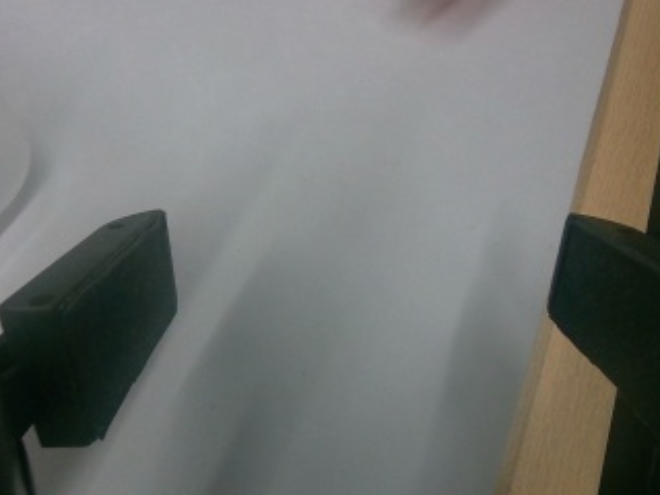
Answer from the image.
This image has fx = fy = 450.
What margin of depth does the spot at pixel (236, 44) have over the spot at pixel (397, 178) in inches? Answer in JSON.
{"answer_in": 1.0}
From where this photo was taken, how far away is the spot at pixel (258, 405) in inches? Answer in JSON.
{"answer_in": 4.1}
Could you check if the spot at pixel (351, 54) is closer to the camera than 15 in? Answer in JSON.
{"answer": true}
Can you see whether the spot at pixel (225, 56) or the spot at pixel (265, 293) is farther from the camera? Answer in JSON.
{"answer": "spot at pixel (225, 56)"}
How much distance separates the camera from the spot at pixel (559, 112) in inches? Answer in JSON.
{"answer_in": 5.7}
